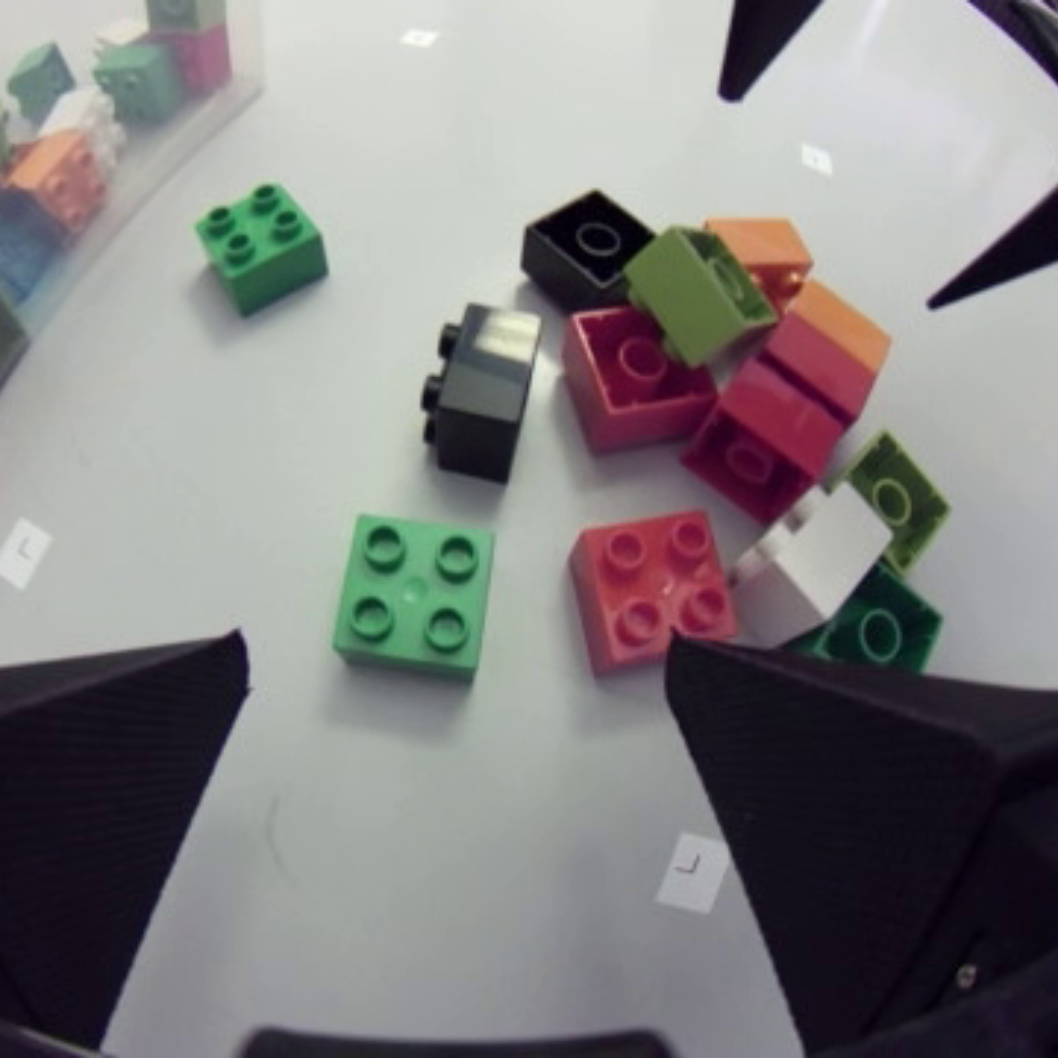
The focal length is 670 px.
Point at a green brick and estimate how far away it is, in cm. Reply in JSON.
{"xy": [412, 601], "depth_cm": 14.1}
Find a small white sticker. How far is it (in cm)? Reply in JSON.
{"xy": [700, 856], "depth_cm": 13.4}
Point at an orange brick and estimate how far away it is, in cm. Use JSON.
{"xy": [60, 174], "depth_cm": 17.0}
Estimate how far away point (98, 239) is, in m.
0.204
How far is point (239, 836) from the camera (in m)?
0.135
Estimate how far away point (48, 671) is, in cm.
6.6
